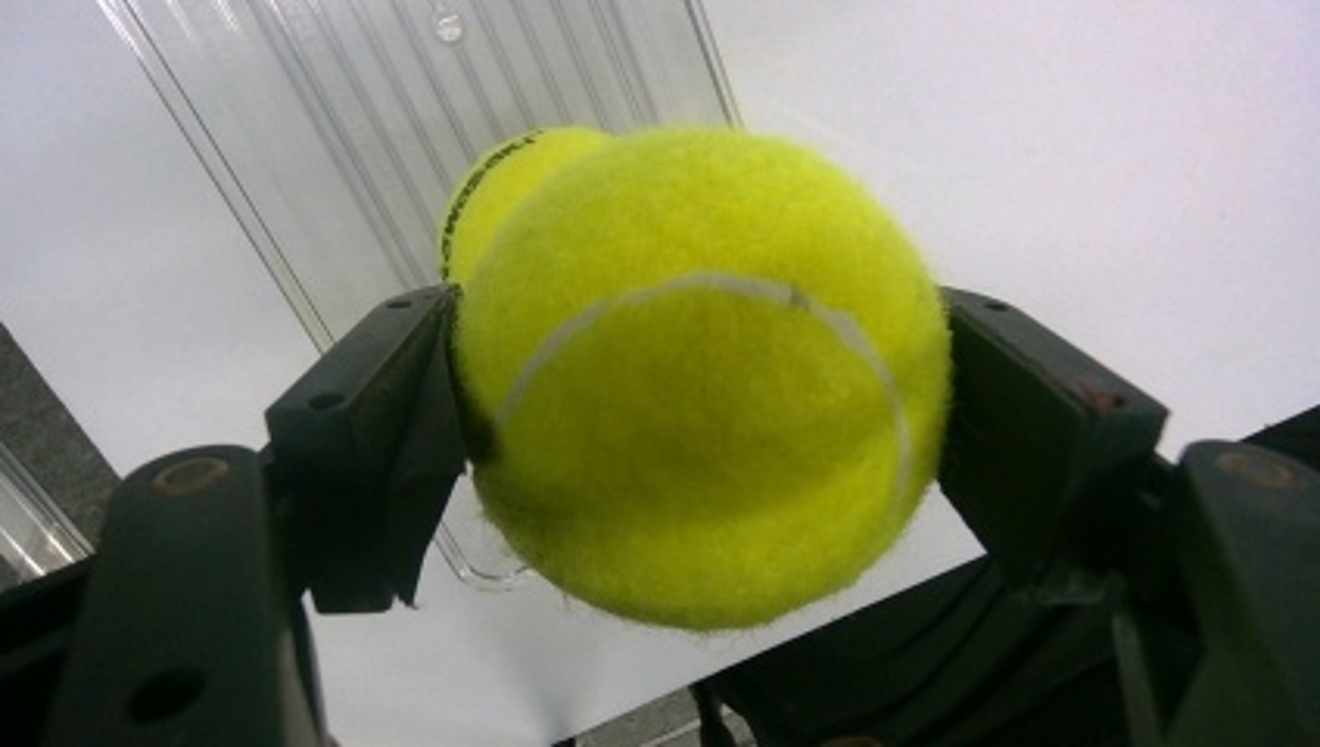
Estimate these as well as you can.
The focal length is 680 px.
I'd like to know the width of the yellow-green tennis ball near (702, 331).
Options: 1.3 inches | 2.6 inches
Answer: 2.6 inches
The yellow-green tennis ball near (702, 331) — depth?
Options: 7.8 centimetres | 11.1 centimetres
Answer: 7.8 centimetres
